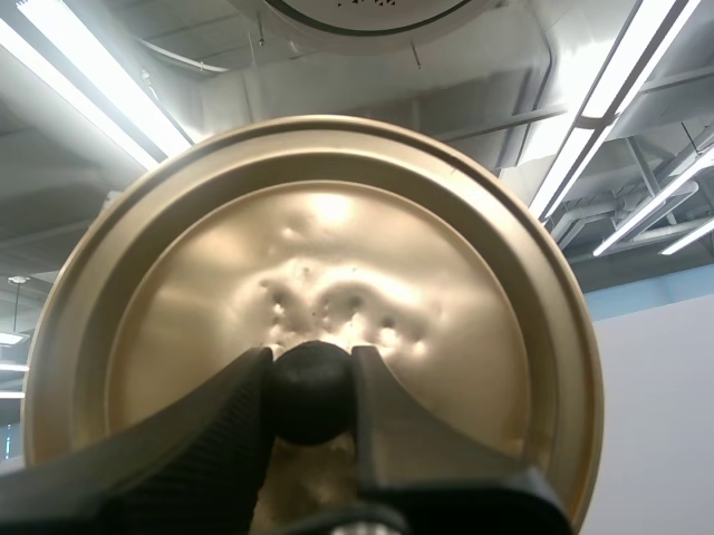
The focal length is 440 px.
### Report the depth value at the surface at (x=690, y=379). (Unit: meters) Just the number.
0.43

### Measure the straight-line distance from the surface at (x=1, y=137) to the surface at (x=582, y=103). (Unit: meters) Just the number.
2.53

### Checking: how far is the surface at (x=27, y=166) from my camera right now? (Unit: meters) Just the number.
2.03

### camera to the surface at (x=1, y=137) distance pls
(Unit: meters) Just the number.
1.87

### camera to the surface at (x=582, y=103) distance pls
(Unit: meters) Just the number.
1.88

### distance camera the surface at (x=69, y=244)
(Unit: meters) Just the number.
2.67

